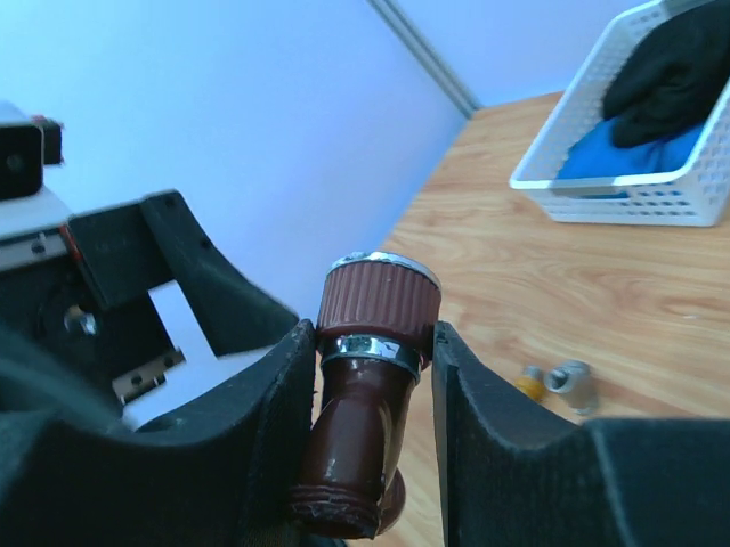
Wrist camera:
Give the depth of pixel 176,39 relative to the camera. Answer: 75.7 cm
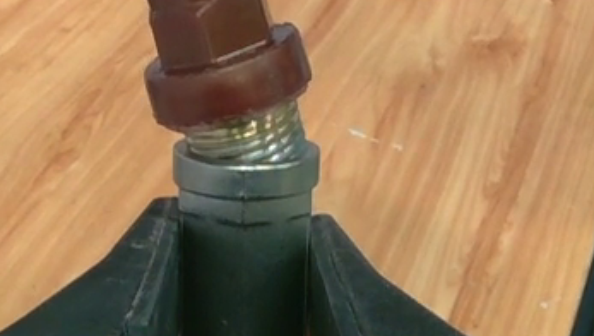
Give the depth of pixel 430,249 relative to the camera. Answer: 50.1 cm
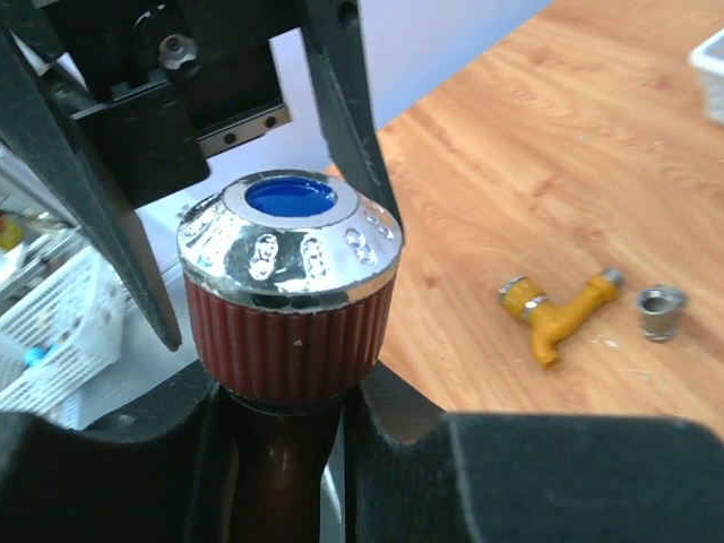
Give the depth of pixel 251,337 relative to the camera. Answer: 7.7 cm
